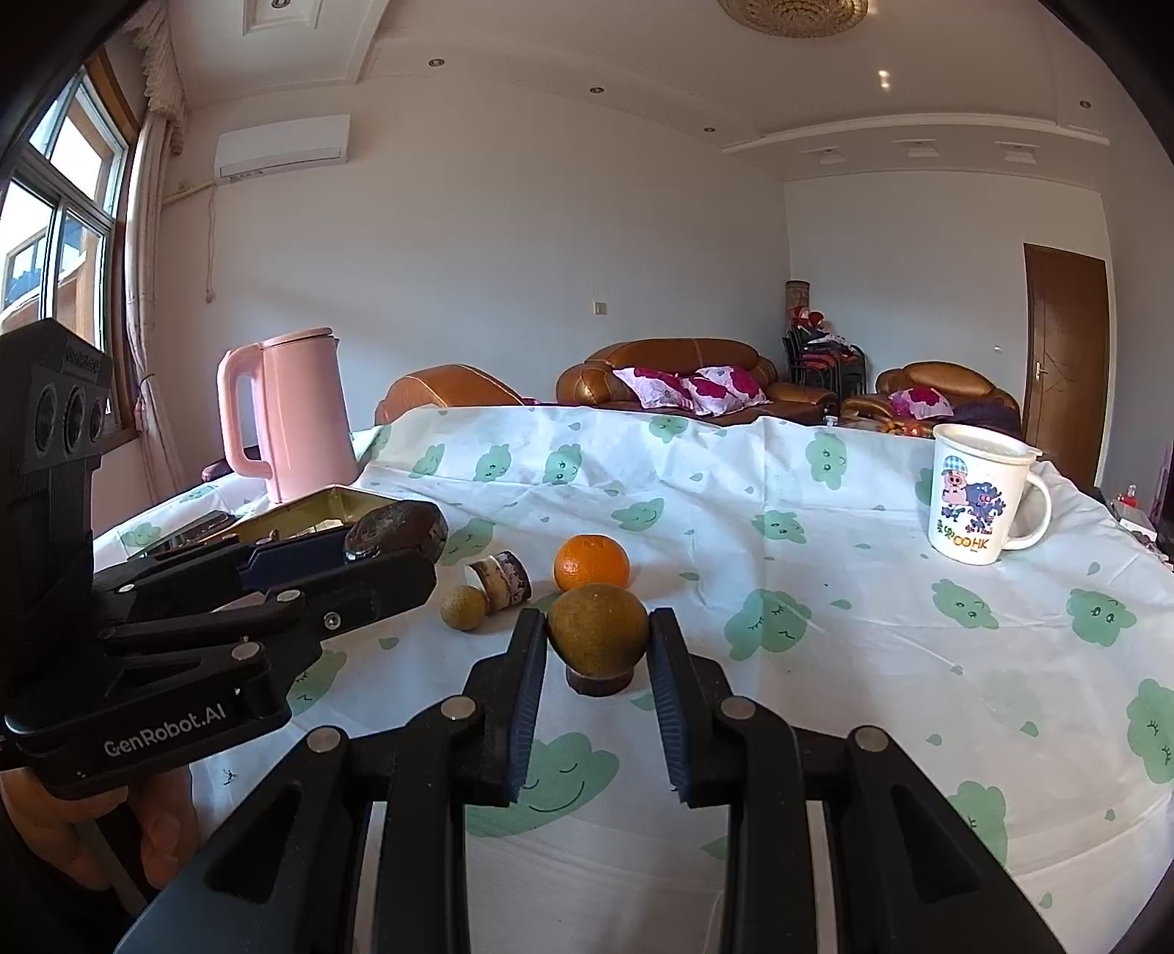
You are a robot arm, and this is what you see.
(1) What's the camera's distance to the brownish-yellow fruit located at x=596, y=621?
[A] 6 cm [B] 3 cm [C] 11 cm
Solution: [C]
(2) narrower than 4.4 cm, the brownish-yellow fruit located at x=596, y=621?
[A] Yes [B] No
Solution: [A]
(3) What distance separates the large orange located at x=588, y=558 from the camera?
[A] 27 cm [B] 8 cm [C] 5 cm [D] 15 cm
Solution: [A]
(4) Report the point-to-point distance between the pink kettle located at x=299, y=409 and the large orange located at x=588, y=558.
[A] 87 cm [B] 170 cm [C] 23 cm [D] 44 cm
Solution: [D]
